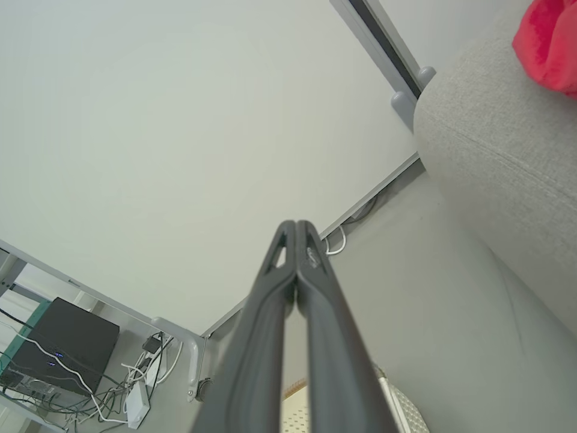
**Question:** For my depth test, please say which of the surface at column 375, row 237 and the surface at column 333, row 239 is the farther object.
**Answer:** surface at column 333, row 239

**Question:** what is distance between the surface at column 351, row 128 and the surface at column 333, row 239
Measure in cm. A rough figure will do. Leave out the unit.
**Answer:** 36

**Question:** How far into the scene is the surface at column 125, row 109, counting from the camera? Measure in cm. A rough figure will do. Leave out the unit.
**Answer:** 64

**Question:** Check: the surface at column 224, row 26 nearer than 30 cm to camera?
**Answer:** no

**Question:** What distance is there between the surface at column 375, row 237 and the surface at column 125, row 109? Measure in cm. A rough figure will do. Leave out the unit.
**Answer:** 68

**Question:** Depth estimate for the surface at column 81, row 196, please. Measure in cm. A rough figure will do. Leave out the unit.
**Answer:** 73

